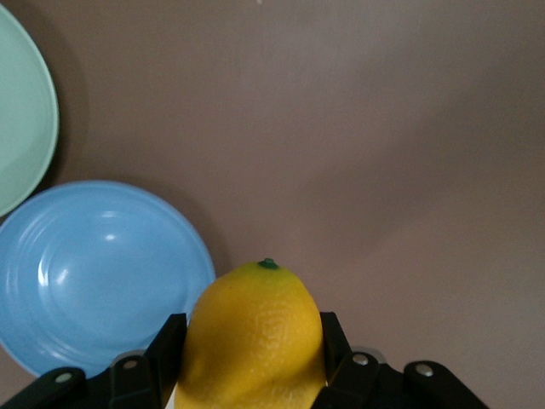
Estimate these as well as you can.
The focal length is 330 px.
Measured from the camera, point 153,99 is 28.6 cm away.
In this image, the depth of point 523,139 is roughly 31.3 cm.
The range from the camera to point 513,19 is 29.4 cm.
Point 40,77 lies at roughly 26.0 cm from the camera.
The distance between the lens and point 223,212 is 30.7 cm.
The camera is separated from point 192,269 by 29.4 cm.
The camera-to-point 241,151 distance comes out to 29.9 cm.
